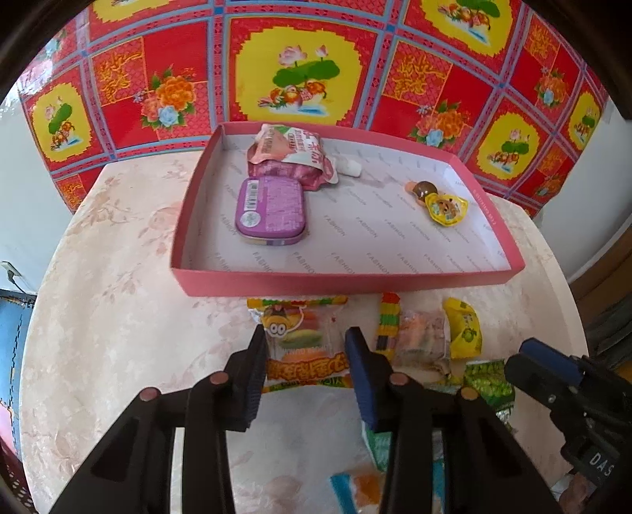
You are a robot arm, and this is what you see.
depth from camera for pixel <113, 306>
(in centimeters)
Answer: 12.3 cm
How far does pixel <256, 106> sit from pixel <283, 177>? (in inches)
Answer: 3.7 in
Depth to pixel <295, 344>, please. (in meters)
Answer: 0.112 m
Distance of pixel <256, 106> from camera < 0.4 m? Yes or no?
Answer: yes
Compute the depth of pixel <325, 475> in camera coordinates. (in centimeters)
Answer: 9.2 cm
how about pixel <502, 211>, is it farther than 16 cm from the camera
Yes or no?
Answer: yes
